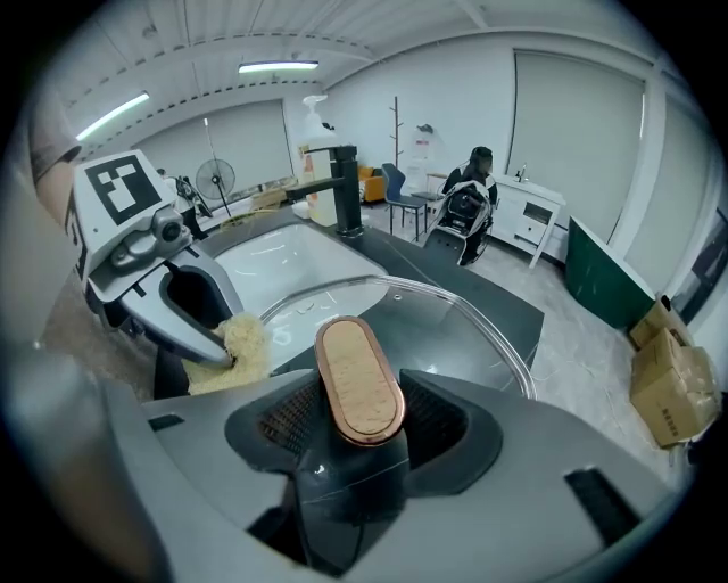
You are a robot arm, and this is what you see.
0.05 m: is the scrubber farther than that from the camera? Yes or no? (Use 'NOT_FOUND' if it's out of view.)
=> yes
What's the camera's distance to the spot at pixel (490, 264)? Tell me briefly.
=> The spot at pixel (490, 264) sits about 1.50 m away.
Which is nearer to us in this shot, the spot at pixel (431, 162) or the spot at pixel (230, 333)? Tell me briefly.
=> It's the spot at pixel (230, 333).
